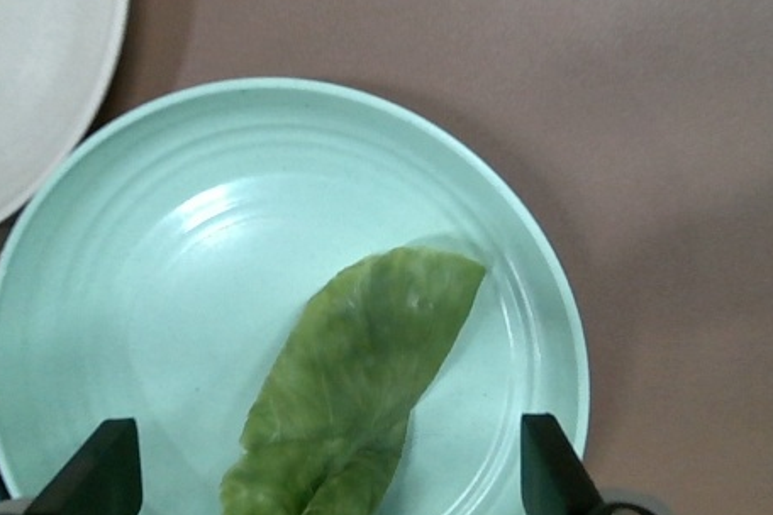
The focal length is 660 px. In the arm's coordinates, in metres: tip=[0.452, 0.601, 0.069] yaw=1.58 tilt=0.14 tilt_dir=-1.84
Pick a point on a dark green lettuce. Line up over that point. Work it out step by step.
Dark green lettuce: at (346, 412)
Going straight down, the gripper lands at: (356, 369)
Error right in the picture ≈ -0.004 m
Error up in the picture ≈ -0.014 m
Picture right, in the arm's axes = (cos(yaw), sin(yaw)) = (cos(1.58), sin(1.58)) = (-0.009, 1.000)
Picture up, in the arm's axes = (-sin(yaw), cos(yaw)) = (-1.000, -0.009)
Move = error right × picture right + error up × picture up = -0.004 × (-0.009, 1.000) + (-0.014) × (-1.000, -0.009) = (0.014, -0.004) m
Target = tip + move = (0.452, 0.601) + (0.014, -0.004) = (0.466, 0.597) m
Distance to move = √(0.014² + (-0.004)²) = 0.015 m
Lined up before the move (within 0.02 m)? 0.015 < 0.02, so yes
